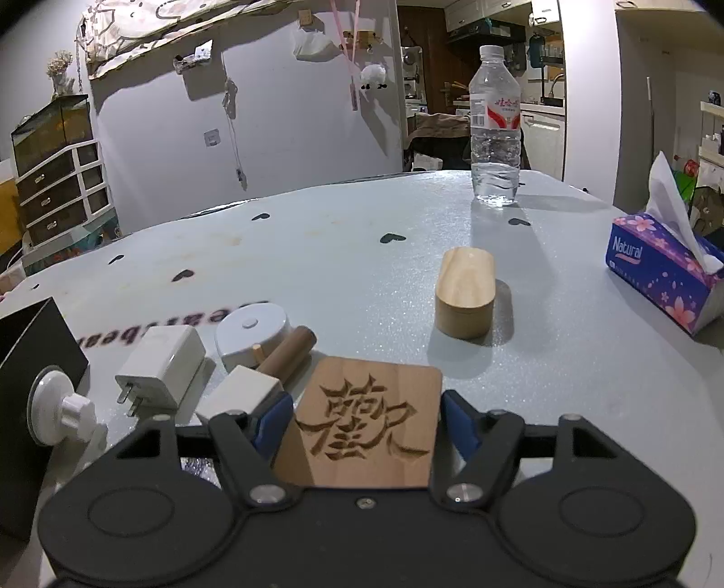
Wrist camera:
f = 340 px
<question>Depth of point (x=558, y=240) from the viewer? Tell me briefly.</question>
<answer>It's roughly 318 millimetres from the lens.</answer>
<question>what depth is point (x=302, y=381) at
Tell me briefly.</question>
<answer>It's about 190 millimetres away.</answer>
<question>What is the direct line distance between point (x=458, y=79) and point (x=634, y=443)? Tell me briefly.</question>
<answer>About 3572 millimetres apart.</answer>
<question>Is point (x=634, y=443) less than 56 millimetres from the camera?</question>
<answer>no</answer>
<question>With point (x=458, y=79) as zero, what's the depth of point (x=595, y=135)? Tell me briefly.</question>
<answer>My estimate is -1425 millimetres.</answer>
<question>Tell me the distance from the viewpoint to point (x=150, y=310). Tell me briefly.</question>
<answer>It's about 277 millimetres away.</answer>
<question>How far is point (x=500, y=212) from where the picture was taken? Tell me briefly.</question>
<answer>393 millimetres or so.</answer>
